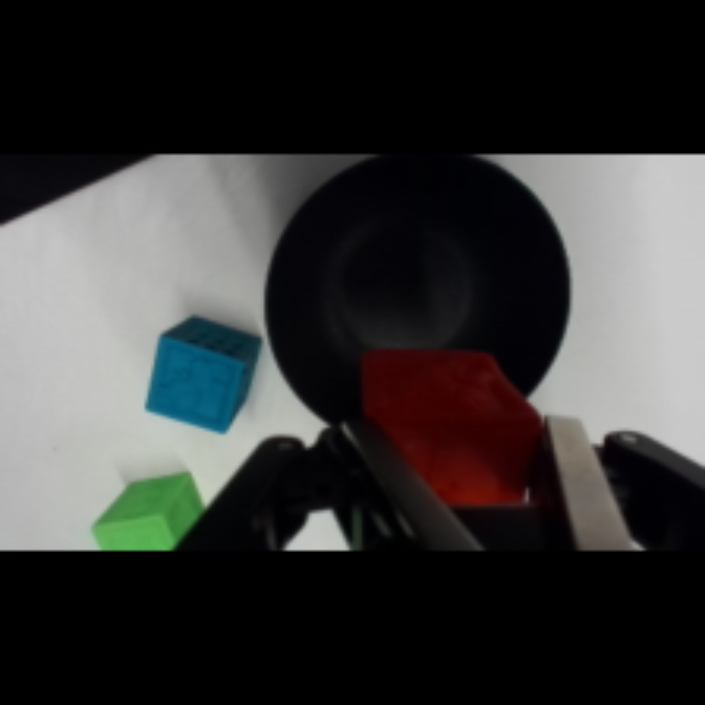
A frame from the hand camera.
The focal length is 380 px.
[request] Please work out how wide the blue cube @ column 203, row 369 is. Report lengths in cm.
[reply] That'd be about 5.7 cm.
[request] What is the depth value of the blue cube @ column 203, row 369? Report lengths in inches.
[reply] Maybe 9.6 in.
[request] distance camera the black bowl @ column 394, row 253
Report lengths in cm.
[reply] Approximately 26.7 cm.
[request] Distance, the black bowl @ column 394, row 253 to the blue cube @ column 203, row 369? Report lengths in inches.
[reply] My estimate is 6.0 in.
